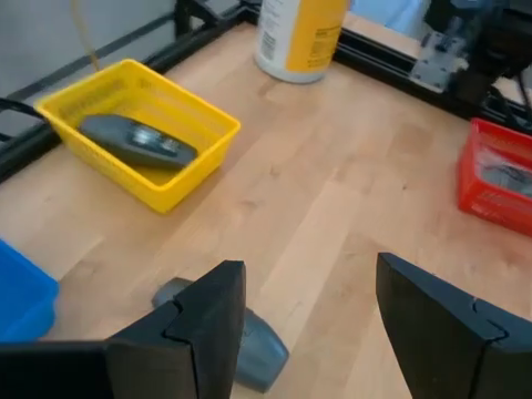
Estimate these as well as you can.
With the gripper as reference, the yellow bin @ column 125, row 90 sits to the left.
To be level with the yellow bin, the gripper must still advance 31.3 cm.
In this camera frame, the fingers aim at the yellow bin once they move up.
